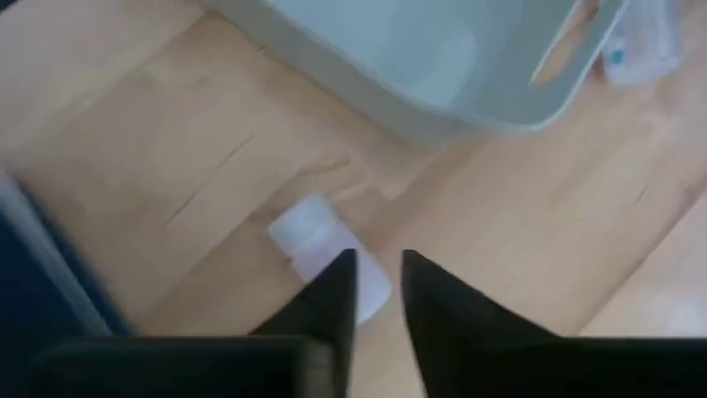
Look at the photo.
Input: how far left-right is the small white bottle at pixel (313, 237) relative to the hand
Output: 0.030 m left
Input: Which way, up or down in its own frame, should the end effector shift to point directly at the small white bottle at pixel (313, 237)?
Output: down
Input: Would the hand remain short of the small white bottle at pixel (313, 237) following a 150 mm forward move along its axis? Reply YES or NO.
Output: NO
